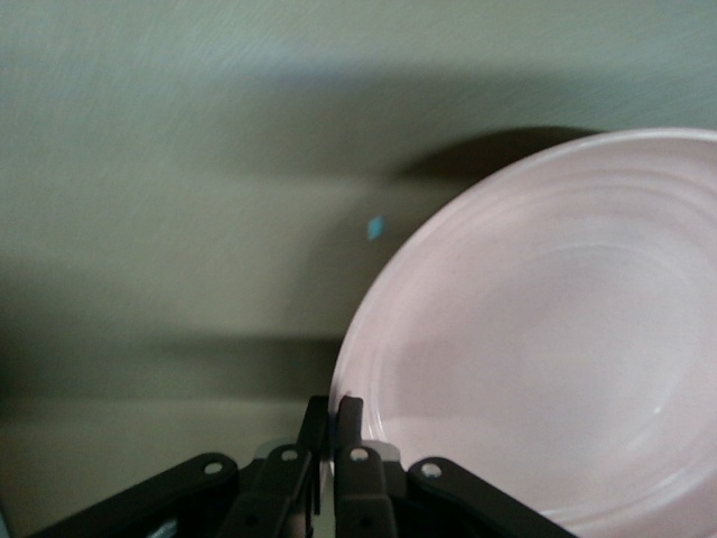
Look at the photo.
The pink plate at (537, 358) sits 17.7 centimetres from the camera.
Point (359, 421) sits 14.3 centimetres from the camera.
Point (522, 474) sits 19.7 centimetres from the camera.
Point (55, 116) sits 13.4 centimetres from the camera.
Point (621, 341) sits 17.5 centimetres from the camera.
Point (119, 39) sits 12.7 centimetres from the camera.
